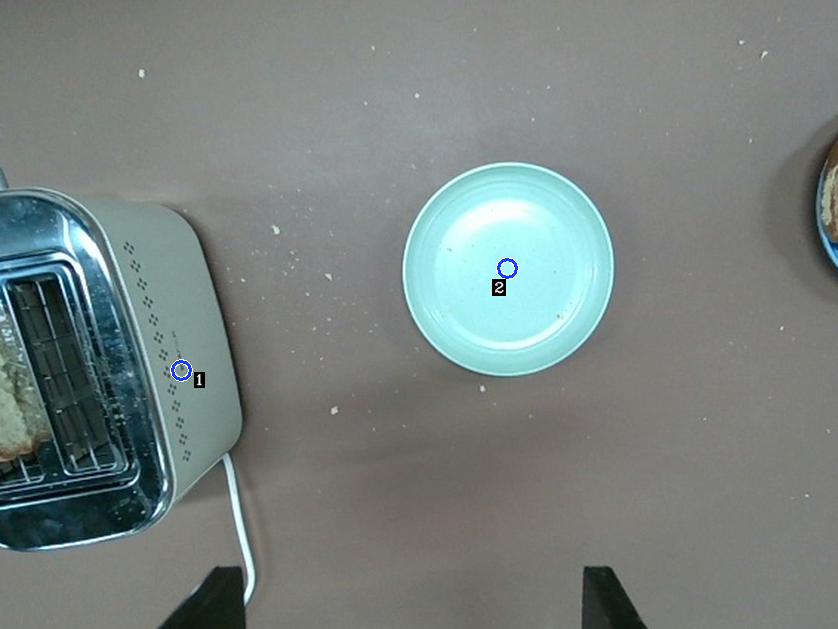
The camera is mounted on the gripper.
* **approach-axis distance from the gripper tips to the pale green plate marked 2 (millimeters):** 407
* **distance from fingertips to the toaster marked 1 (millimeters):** 351
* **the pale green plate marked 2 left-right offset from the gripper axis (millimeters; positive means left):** -63
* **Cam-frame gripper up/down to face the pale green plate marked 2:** up
